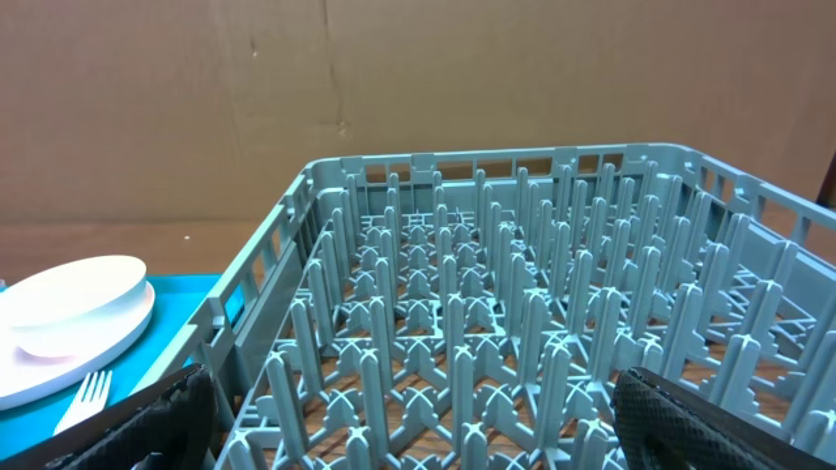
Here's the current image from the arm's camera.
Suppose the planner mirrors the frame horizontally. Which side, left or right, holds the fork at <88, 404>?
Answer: right
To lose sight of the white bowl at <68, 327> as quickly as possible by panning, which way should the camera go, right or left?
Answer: right
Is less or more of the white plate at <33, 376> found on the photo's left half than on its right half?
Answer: more
